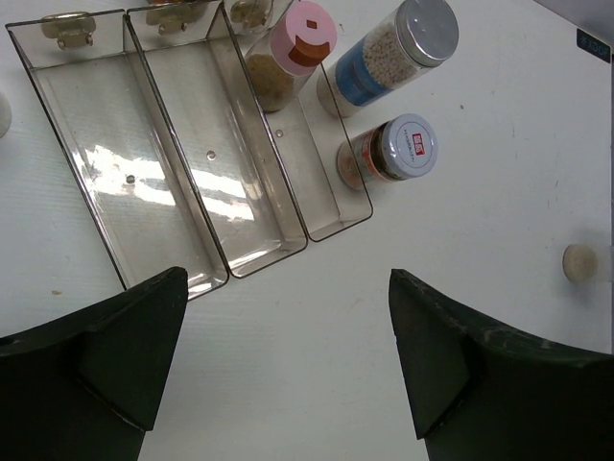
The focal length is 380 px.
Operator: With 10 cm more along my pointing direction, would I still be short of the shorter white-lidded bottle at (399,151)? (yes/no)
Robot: yes
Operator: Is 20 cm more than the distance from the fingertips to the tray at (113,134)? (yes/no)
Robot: no
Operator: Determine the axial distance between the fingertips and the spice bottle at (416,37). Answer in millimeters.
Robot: 222 mm ahead.
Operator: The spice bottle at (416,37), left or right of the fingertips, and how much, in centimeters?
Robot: 9.5 cm to the right, approximately.
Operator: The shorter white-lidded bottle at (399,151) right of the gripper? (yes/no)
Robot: yes
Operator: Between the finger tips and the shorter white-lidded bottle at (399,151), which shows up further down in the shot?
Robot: The finger tips are further down in the shot.
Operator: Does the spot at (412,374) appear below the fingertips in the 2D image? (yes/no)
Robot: Yes.
